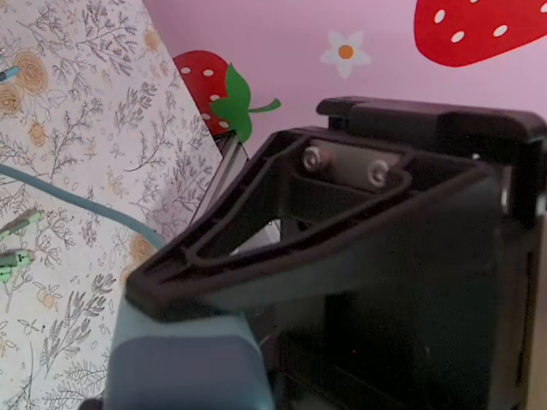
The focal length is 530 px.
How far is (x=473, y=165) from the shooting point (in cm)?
12.6

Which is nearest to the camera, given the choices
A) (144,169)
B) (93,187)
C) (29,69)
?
(29,69)

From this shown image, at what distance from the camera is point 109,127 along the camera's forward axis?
1.748 feet

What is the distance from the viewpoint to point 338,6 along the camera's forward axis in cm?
66.5

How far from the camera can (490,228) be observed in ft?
0.42

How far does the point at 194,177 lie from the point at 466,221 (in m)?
0.57

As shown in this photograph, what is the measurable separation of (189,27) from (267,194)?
63.0 cm

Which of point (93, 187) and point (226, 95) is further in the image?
point (226, 95)

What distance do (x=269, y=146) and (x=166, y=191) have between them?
46.8 centimetres

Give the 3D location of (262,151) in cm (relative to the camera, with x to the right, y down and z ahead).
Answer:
(-0.4, -1.5, 15.1)

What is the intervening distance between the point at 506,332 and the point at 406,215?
0.05 m

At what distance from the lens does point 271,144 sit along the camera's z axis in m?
0.15

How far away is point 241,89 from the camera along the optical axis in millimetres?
758

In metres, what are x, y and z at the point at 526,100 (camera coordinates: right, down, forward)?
(0.300, -0.124, 0.693)

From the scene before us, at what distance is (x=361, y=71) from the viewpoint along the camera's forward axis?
709 millimetres

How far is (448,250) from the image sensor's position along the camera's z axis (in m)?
0.12

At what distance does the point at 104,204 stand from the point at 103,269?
0.192ft

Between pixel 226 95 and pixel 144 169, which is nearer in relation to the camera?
pixel 144 169

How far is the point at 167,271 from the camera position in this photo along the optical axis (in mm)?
108

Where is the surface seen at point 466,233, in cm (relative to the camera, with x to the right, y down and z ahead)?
(4.0, 0.5, 12.5)

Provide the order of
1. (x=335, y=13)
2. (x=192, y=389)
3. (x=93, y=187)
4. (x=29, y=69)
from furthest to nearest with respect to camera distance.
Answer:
1. (x=335, y=13)
2. (x=93, y=187)
3. (x=29, y=69)
4. (x=192, y=389)

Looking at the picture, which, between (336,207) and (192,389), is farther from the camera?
(336,207)

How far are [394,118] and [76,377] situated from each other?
37.6cm
